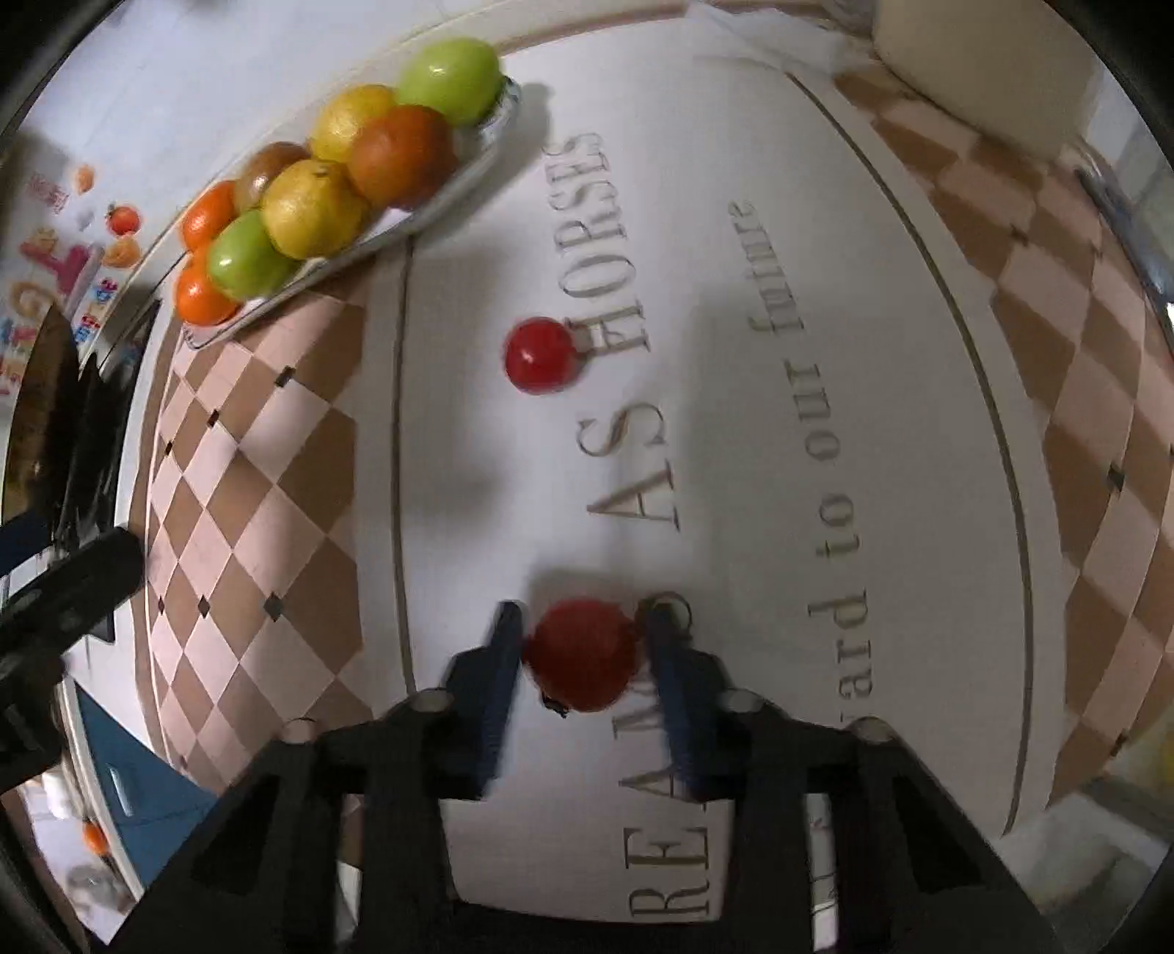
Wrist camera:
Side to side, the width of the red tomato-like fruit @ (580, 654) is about 3.0 cm.
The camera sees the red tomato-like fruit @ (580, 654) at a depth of 11.5 cm.
